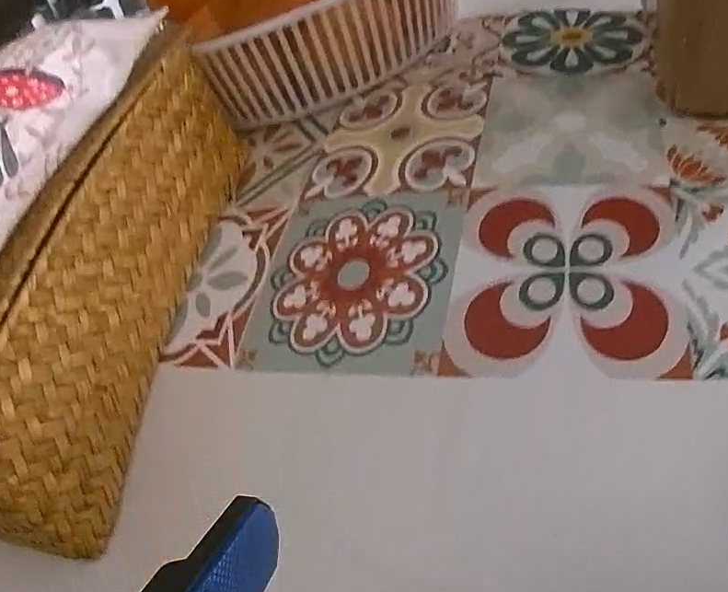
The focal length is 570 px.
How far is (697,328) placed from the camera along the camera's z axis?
0.590 feet

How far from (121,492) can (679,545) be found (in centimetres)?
22.1

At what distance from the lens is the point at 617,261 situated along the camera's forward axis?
209 millimetres

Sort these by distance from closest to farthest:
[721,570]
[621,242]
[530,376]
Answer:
[721,570]
[530,376]
[621,242]

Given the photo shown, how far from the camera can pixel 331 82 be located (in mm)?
328

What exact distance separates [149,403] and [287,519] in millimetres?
98

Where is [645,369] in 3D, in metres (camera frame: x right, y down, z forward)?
(0.097, 0.025, 0.178)

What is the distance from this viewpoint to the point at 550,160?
10.08 inches

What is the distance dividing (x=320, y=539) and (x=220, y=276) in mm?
148

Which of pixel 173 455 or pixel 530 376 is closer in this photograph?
pixel 530 376

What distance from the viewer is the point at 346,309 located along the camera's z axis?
0.793ft

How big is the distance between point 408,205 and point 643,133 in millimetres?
123

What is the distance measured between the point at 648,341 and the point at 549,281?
47mm

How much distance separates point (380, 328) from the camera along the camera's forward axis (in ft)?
0.753

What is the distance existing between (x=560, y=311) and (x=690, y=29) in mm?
148

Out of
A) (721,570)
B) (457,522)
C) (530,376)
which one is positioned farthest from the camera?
(530,376)

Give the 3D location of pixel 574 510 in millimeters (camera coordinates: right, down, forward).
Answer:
(64, 68, 160)

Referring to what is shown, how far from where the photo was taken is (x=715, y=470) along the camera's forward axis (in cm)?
14.8

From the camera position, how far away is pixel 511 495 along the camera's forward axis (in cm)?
17.0

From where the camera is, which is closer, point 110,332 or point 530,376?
point 530,376

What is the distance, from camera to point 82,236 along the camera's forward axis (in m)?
0.217

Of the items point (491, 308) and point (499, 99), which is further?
point (499, 99)

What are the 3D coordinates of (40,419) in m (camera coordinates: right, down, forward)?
(-0.128, 0.042, 0.189)
